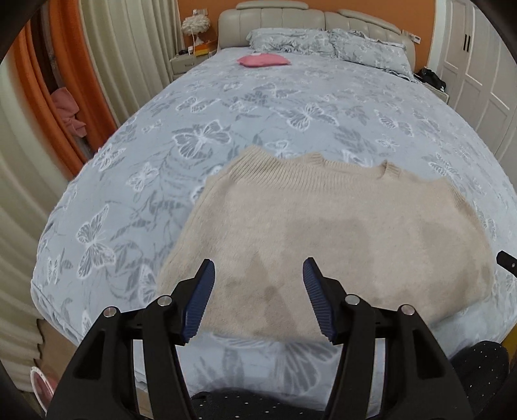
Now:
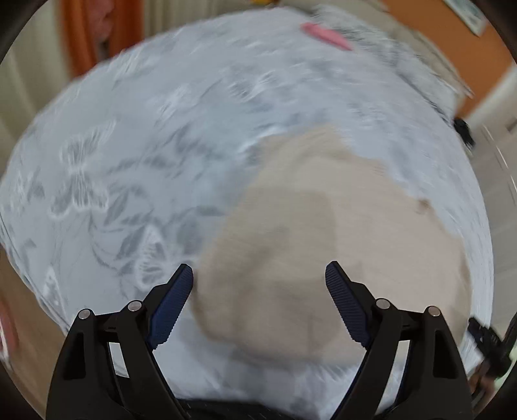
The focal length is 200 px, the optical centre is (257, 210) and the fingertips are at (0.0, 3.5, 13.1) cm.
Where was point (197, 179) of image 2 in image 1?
[167, 225]
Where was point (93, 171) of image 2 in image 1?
[102, 241]
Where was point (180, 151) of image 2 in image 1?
[153, 210]
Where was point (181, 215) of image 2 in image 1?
[160, 251]
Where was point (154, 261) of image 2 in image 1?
[149, 286]
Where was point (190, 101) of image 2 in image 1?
[154, 171]
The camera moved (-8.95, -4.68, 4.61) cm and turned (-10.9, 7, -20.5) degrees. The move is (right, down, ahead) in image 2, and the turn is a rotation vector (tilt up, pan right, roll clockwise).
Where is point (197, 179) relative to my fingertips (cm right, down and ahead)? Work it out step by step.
In image 1: (167, 225)
Lens distortion: too large to triangulate
Estimated depth ≈ 19.7 cm
Right of the camera ≈ -6.2 cm
Down from the camera ≈ -3.2 cm
From the fingertips = (right, down, depth) − fingertips = (-6.2, -3.2, 19.7) − (0.0, 3.5, 13.1) = (-6.2, -6.7, 6.6) cm
Is that point where the fingertips would close? no
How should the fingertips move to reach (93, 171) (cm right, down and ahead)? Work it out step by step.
In image 1: (102, 241)
Lens distortion: large, but it mostly cancels out here
Corrected for the turn = (102, 241) rotated by (10.9, -7, 20.5) degrees = (62, 137)
Parallax in y = 137 − 171 = -34 px
Pixels from centre = 137 − 210 = -73 px
Depth = (focal length × move down − pixels from centre × move ahead) ÷ parallax = (200 × (-4.68) − (-73) × 4.61) ÷ (-34) = (-936 − (-336.53)) ÷ (-34) = -599.47 ÷ (-34) = 17.6 cm
Right of the camera ≈ -19.7 cm
Down from the camera ≈ -4.7 cm
From the fingertips = (right, down, depth) − fingertips = (-19.7, -4.7, 17.6) − (0.0, 3.5, 13.1) = (-19.7, -8.2, 4.5) cm
Is that point where the fingertips would close? no
